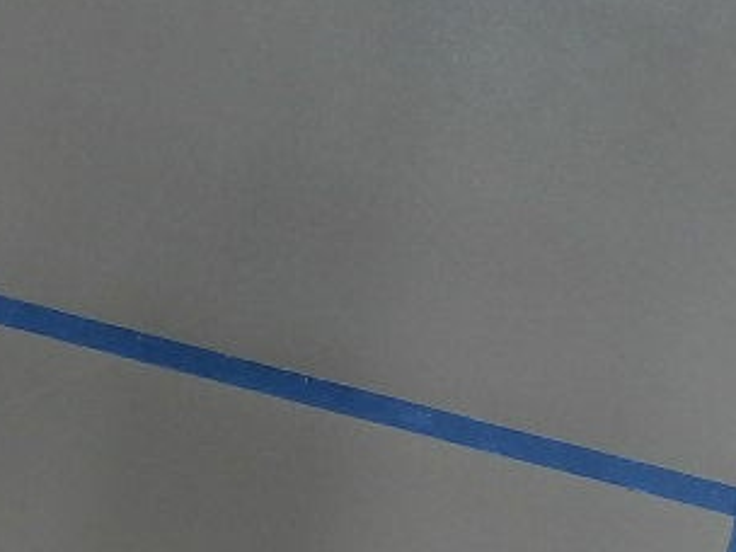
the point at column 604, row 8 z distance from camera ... 40 centimetres
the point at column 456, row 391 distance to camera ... 39 centimetres
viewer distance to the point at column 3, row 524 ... 38 centimetres
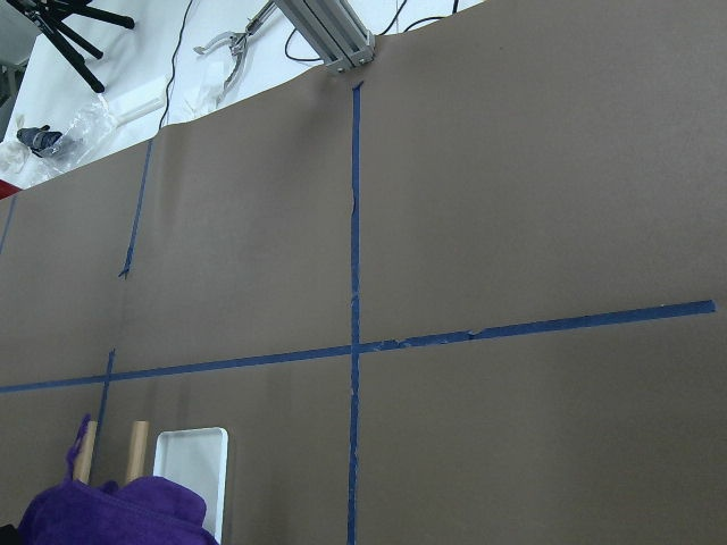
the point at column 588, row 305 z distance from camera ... 45 centimetres
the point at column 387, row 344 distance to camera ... 54 centimetres
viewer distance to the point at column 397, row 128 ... 63 centimetres
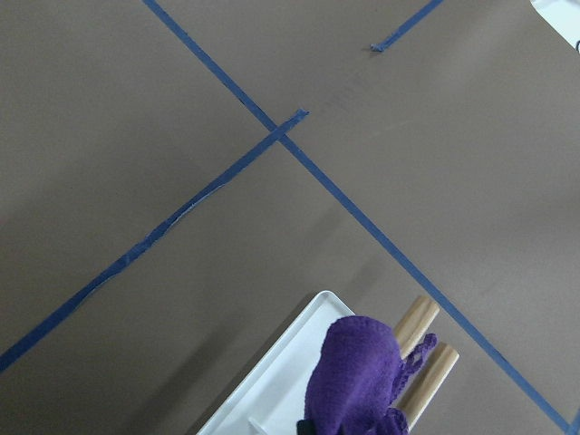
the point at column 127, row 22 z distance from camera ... 41 centimetres
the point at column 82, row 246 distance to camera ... 35 centimetres
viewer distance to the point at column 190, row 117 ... 40 centimetres
